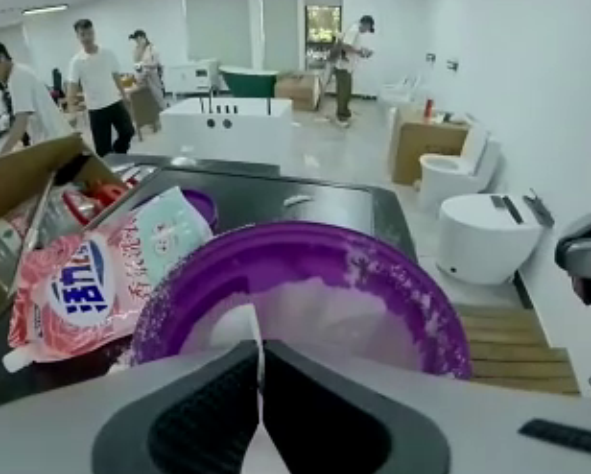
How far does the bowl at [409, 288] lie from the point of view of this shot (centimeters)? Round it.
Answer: 17 centimeters
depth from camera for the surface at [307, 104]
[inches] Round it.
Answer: 181 inches
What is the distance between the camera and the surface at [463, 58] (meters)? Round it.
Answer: 2.60 meters
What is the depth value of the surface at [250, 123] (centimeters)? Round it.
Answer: 281 centimeters
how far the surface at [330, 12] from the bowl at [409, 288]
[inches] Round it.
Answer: 222 inches
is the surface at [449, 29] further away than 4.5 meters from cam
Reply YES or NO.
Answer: NO
